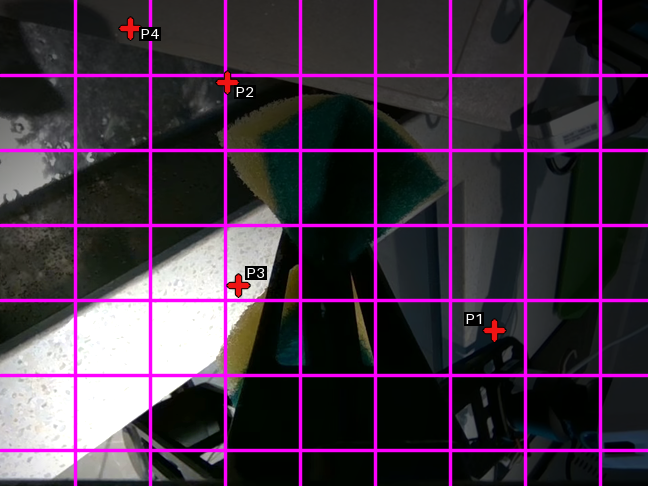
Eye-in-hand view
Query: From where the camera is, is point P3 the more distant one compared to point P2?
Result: No.
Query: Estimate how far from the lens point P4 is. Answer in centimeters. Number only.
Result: 23.6
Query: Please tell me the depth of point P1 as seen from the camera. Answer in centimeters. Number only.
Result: 72.4
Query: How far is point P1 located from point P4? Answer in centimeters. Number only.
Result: 66.7
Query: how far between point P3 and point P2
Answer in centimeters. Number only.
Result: 29.3
